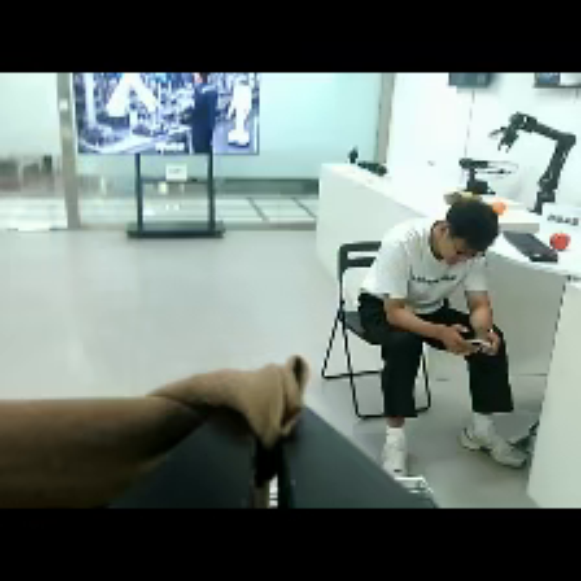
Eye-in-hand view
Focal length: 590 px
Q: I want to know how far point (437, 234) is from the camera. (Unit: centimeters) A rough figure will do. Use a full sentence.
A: In camera coordinates, point (437, 234) has a depth of 215 cm.
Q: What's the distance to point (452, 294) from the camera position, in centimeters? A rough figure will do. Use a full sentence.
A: Looking through the camera, point (452, 294) is about 231 cm away.
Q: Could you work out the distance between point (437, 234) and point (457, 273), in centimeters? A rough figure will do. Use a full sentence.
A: distance from point (437, 234) to point (457, 273) is roughly 18 cm
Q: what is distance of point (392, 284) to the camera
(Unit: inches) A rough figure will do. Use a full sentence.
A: From the lens, point (392, 284) is about 88 in away.
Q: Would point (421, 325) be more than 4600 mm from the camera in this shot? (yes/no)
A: no
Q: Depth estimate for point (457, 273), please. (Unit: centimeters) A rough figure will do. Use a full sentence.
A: From the viewpoint of this photo, point (457, 273) is 221 cm away.
